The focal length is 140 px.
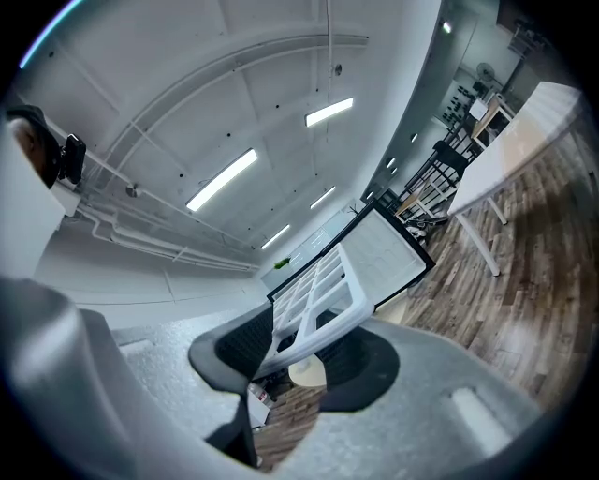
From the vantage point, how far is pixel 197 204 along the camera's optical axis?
1.73m

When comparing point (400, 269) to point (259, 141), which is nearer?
point (400, 269)

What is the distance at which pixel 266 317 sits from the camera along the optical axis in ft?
0.30

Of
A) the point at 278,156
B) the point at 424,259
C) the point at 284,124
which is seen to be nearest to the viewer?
the point at 424,259

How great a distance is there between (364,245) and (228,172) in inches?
73.85

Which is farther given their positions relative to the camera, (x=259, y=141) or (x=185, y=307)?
(x=259, y=141)

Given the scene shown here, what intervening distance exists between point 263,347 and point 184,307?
114.62 inches

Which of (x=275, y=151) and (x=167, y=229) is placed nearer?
(x=167, y=229)

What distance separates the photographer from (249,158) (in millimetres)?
1758

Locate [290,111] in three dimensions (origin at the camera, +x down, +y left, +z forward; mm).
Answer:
(-2495, 147, 2224)

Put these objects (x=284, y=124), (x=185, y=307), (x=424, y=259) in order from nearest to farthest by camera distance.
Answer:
(x=424, y=259) → (x=185, y=307) → (x=284, y=124)

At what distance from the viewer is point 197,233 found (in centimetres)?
306.1

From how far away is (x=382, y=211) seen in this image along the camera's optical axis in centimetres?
65.9

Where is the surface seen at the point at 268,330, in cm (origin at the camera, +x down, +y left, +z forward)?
(6.8, 2.2, 9.2)

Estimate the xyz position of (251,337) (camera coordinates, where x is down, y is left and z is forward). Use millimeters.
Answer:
(60, 28, 72)

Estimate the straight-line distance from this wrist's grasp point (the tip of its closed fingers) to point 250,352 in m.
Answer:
0.05

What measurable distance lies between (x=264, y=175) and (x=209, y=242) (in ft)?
7.66

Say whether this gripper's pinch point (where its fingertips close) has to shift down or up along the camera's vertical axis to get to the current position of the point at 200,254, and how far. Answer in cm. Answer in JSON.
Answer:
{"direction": "down", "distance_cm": 28.1}

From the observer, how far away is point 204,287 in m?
2.78

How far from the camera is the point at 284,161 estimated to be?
3.27m

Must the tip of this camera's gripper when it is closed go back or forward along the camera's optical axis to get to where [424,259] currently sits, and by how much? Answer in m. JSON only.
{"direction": "forward", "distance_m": 0.478}

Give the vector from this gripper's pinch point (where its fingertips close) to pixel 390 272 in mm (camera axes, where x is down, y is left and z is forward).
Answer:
(127, -491, 544)

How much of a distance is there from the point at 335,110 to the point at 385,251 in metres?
2.58

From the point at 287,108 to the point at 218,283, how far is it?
434.1cm

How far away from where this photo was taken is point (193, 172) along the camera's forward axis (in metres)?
2.02

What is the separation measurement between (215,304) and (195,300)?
554 mm

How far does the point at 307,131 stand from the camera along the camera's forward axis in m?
2.87
